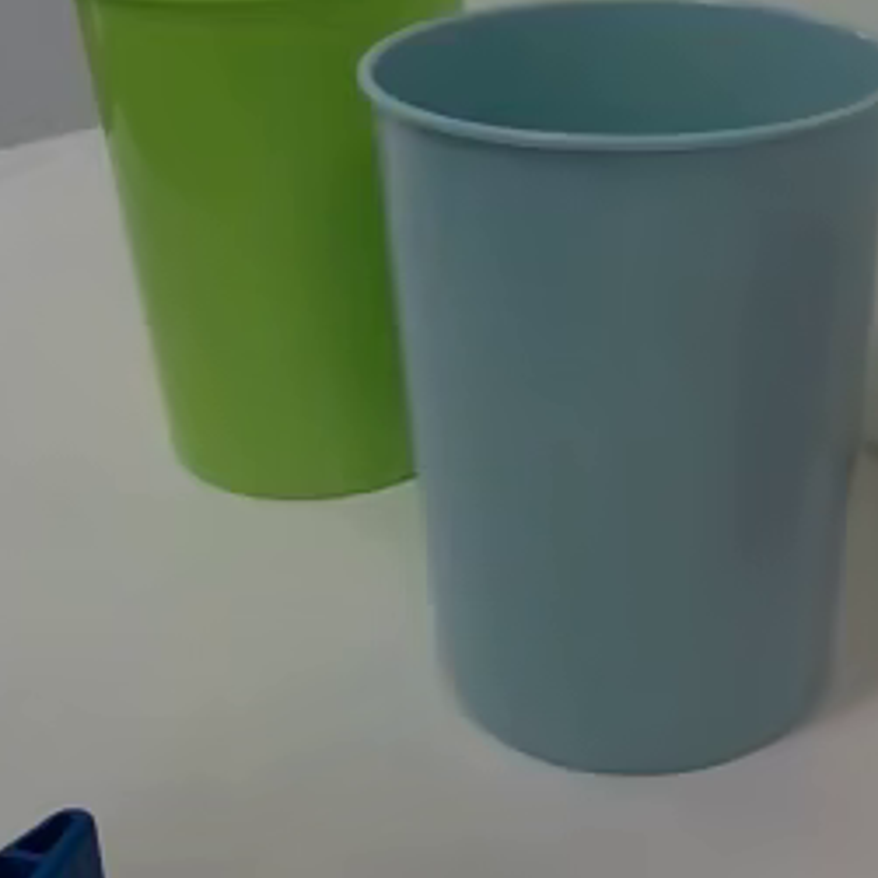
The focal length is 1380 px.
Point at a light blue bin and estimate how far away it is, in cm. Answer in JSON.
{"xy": [638, 309], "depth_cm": 37.4}
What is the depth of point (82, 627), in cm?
53.7
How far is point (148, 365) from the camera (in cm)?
73.6
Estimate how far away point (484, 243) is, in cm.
37.6
